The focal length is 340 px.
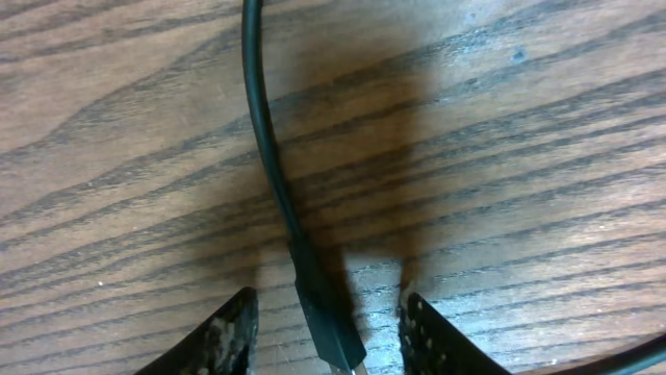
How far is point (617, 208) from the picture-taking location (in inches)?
3.34

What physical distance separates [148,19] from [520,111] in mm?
94

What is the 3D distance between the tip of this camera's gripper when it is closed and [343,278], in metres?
0.009

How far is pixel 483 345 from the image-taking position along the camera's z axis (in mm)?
100

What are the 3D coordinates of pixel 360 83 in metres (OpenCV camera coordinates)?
(0.006, -0.025, 0.082)

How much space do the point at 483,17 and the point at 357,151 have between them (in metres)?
0.042

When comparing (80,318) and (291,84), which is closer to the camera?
(291,84)

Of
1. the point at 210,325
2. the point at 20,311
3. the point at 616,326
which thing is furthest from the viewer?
the point at 20,311

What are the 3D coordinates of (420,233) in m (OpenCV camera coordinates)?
(0.024, 0.012, 0.092)

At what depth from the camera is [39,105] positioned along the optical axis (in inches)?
3.62

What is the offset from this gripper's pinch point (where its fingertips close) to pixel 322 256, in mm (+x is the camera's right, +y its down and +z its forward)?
(-2, -14, 2)

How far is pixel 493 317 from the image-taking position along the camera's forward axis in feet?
0.319

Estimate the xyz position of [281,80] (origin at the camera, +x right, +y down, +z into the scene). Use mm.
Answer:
(-13, -27, 84)

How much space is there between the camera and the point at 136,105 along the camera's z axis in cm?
8.9

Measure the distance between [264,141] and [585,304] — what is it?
0.099 metres

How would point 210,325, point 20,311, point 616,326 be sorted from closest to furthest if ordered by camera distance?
point 210,325, point 616,326, point 20,311

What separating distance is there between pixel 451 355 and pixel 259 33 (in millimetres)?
80

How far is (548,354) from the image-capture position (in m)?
0.099

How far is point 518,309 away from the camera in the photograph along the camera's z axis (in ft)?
0.314

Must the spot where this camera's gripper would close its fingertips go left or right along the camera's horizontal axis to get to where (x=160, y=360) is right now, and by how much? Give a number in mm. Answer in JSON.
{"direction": "left", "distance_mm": 28}

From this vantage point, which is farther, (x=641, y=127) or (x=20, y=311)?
(x=20, y=311)

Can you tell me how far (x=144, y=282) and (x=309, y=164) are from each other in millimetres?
67

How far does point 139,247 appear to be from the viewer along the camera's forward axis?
0.336 feet

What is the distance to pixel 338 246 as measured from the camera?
0.313ft

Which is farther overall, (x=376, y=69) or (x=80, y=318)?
(x=80, y=318)

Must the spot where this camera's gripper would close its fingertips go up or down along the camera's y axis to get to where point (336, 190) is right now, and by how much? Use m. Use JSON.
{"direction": "up", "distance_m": 0.033}
